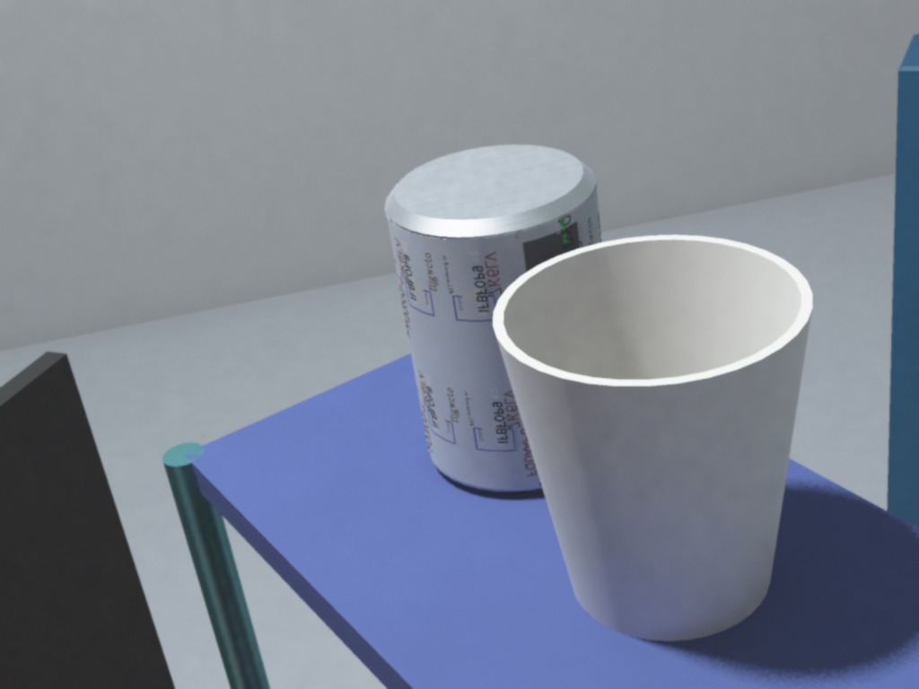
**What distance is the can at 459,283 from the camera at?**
Around 17.2 inches.

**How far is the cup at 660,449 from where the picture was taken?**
Around 14.0 inches.

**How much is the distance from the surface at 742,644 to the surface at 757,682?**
Around 0.6 inches.

